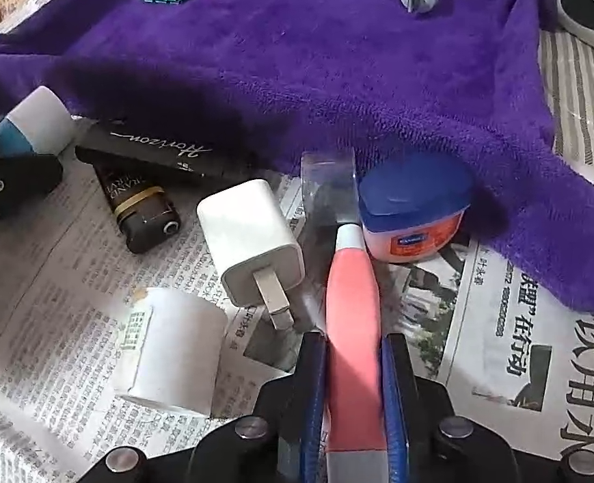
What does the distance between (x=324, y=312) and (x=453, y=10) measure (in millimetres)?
215

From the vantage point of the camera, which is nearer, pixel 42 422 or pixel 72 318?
pixel 42 422

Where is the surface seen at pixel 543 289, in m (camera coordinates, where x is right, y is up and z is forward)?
(0.086, -0.017, 0.128)

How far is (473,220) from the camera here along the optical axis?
13.6cm

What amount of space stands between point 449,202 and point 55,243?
15.8cm

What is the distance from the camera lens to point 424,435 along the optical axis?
0.236 feet

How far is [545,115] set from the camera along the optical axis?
0.412 feet

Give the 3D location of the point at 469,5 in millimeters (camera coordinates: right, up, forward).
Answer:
(108, 156, 228)

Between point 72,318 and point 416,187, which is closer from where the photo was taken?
point 416,187

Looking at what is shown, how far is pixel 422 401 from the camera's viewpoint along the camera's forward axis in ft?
0.274

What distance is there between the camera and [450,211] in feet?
0.382

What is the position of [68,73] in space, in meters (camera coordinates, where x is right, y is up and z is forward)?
(-0.121, 0.084, 0.181)

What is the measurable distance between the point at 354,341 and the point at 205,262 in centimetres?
6.4

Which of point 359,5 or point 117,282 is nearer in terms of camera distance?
point 117,282

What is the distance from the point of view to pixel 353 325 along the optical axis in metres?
0.118

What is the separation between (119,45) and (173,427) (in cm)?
24.1

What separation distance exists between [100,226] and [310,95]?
0.332 ft

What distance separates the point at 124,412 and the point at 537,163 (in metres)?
0.152

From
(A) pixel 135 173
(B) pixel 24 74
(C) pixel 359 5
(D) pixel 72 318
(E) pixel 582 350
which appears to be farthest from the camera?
(C) pixel 359 5

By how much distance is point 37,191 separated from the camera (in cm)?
17.0

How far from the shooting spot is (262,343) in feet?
0.429

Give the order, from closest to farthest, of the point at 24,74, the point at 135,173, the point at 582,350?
the point at 582,350, the point at 135,173, the point at 24,74

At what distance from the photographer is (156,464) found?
0.072m
